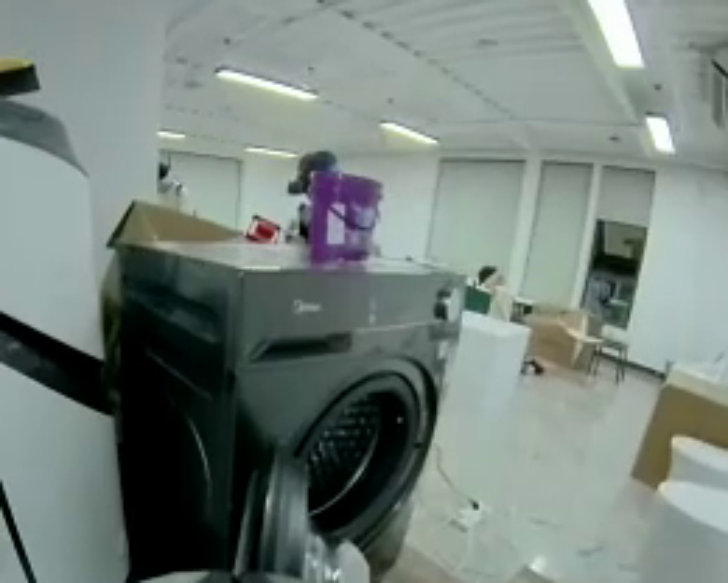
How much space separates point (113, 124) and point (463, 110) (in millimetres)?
4509

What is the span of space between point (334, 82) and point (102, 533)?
4.92 metres

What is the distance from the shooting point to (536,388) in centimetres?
404.2

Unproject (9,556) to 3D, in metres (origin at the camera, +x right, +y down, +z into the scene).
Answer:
(-0.449, 0.343, 0.352)

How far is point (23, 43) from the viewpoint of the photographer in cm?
117.3

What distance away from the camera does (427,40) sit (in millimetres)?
3535

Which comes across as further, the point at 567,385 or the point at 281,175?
the point at 281,175

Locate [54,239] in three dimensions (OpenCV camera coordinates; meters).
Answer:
(-0.376, -0.079, 0.436)

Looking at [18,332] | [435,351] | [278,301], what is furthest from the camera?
[435,351]

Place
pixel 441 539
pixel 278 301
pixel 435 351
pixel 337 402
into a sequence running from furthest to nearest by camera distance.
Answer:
1. pixel 441 539
2. pixel 435 351
3. pixel 337 402
4. pixel 278 301

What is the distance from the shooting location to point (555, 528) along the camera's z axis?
73.30 inches

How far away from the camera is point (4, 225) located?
0.36 m

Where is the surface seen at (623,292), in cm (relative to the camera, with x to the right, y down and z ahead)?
(332.7, -6.4, 537.8)

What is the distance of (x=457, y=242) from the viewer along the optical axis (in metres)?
6.62

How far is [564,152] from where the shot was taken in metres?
5.85

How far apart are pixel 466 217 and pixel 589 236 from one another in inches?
68.69

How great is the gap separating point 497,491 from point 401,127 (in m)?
4.93

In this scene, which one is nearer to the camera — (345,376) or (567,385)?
(345,376)

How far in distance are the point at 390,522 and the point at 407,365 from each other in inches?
17.27

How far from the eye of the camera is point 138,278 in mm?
739

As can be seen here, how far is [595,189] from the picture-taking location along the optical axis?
5624 millimetres

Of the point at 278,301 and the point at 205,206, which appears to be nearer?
the point at 278,301

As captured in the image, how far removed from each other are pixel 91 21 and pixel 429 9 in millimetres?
2454
